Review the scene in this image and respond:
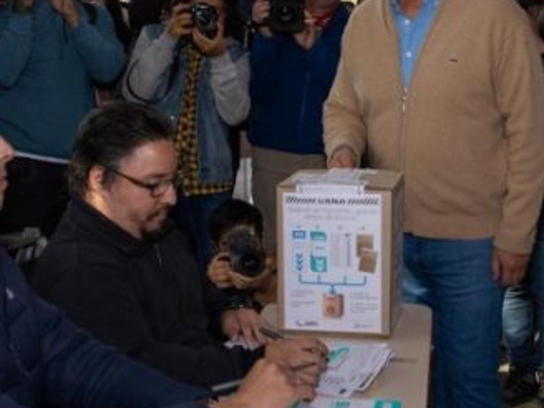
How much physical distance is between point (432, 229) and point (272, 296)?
2.31 feet

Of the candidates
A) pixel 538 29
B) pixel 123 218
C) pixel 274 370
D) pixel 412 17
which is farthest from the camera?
pixel 538 29

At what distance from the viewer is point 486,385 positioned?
8.58 feet

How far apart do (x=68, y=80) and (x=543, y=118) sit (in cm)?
187

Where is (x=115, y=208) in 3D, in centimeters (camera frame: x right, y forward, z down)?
(-32, 221, 1)

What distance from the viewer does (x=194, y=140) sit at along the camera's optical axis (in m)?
3.94

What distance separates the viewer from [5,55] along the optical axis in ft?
11.9

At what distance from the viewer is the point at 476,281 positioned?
2600 mm

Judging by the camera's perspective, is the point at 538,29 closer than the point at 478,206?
No

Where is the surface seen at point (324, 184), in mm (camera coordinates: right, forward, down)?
(115, 2291, -42)

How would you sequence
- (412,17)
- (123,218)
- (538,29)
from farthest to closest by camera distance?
1. (538,29)
2. (412,17)
3. (123,218)

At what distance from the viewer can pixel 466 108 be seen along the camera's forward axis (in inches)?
100

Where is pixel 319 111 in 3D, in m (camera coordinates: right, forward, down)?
(0.18, 3.93, -0.35)

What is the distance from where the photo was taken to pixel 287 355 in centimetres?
195

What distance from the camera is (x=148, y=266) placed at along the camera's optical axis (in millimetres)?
2261

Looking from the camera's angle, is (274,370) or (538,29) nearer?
(274,370)

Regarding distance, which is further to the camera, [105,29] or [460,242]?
[105,29]

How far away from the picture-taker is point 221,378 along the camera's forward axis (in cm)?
218

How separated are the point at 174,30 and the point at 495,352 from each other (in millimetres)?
1723

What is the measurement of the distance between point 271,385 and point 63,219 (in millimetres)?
715

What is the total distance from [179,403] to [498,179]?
1156mm

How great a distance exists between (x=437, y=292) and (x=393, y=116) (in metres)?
0.47

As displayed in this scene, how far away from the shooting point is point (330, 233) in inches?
91.0
